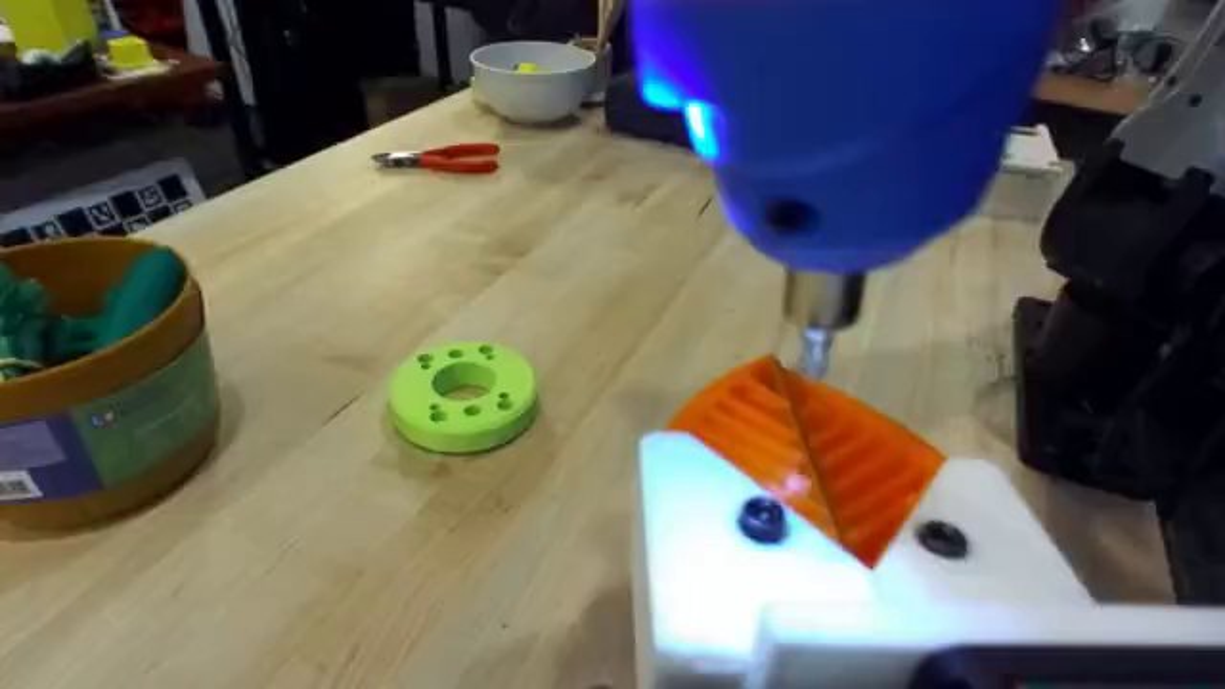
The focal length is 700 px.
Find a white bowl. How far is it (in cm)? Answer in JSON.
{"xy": [538, 96], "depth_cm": 81.7}
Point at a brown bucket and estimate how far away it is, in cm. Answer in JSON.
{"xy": [108, 418], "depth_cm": 31.9}
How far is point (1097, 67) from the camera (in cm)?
152.2
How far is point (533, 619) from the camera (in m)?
0.317
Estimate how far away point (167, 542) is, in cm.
34.4
